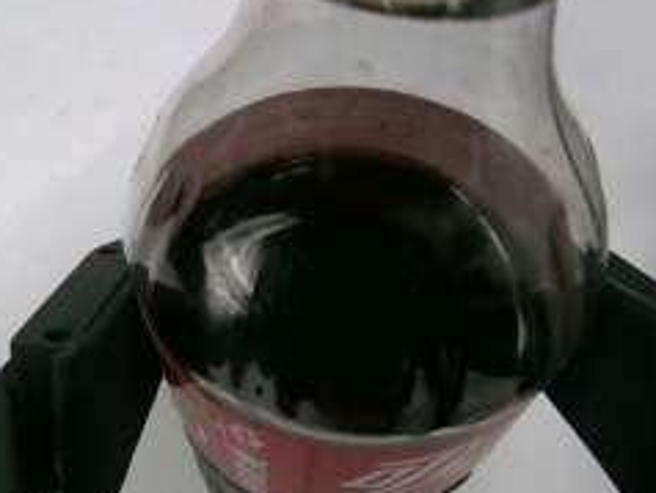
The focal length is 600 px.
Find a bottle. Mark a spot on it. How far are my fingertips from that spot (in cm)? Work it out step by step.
Where the fingertips would meet: pixel (354, 310), depth ~ 11.4 cm
Bottle: pixel (365, 243), depth ~ 6.7 cm
Ahead = object depth - fingertip depth = 6.7 - 11.4 = -4.7 cm
Right of the fingertips ~ -0.3 cm
Down from the fingertips ~ -1.0 cm
Straight-line distance = sqrt(ahead**2 + right**2 + down**2) = sqrt((-4.7)**2 + (-0.3)**2 + (-1.0)**2) = 4.8 cm
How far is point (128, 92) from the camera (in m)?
0.272
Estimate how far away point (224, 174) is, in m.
0.072
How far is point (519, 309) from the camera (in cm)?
7.2
